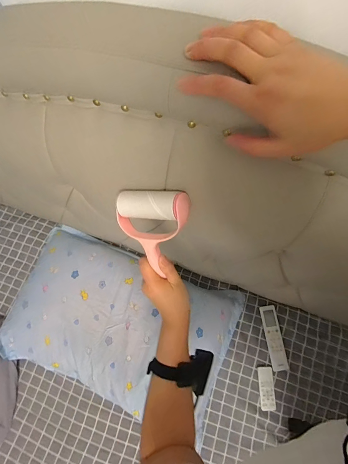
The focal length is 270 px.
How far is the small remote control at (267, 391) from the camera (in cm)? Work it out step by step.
Opposite edges: (264, 366), (268, 411)
Real size across the view: about 14.4 cm
Apparent size = sqrt((268 - 264)^2 + (411 - 366)^2) = 45 px
Distance from the camera = focal length * real size / apparent size = 270 * 14.4 / 45 = 86.4 cm
